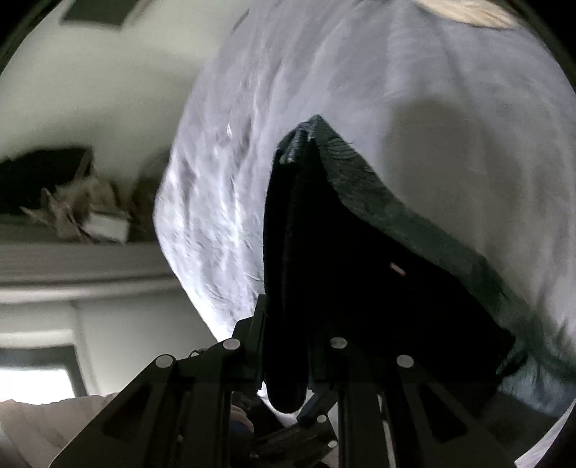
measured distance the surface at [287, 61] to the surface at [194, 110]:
275 mm
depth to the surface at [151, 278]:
852 mm
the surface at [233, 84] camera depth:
359 mm
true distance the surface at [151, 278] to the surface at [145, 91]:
898 mm
